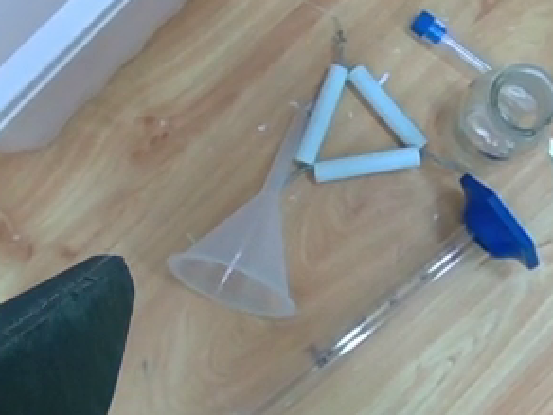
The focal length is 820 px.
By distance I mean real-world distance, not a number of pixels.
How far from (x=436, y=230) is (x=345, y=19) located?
0.405 feet

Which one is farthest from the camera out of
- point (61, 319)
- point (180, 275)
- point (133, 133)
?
point (133, 133)

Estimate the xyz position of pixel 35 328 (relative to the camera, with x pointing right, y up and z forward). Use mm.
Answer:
(-31, -16, 112)

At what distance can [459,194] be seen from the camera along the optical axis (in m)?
0.430

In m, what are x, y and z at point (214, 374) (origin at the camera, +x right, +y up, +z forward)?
(-0.030, -0.083, 0.420)

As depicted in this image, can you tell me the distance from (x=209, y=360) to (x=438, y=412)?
120mm

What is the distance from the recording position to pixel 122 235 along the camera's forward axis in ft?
1.397

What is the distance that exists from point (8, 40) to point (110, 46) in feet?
0.307

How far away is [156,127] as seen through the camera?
1.415 ft

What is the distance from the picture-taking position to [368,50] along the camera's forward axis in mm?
437

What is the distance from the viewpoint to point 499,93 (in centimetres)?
36.4

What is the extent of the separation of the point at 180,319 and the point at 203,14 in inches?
6.29

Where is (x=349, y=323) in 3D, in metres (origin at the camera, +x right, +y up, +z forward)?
(0.039, -0.059, 0.422)

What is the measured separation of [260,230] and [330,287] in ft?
0.184

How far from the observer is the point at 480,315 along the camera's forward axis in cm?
42.4

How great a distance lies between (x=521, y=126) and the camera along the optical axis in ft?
1.189

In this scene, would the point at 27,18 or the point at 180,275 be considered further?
the point at 27,18

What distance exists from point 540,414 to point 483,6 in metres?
0.222

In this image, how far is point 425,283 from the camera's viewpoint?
42.4 cm

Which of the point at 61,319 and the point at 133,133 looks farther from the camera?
the point at 133,133

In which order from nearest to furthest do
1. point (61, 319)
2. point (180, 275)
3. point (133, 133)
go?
point (61, 319)
point (180, 275)
point (133, 133)

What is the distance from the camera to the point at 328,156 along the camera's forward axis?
431 mm

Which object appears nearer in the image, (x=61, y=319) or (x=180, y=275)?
(x=61, y=319)
